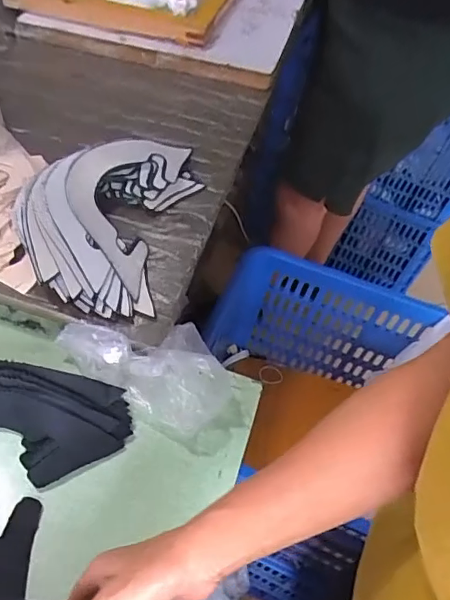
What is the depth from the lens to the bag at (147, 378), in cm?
53.8
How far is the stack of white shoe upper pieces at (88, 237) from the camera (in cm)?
60.5
